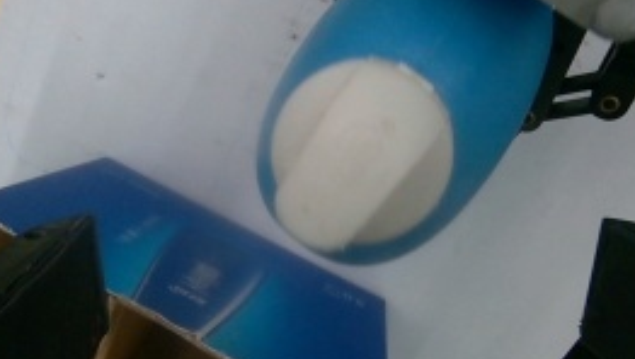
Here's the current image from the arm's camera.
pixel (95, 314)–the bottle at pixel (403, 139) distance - 0.062 m
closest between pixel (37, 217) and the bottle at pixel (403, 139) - the bottle at pixel (403, 139)
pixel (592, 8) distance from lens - 0.091 m
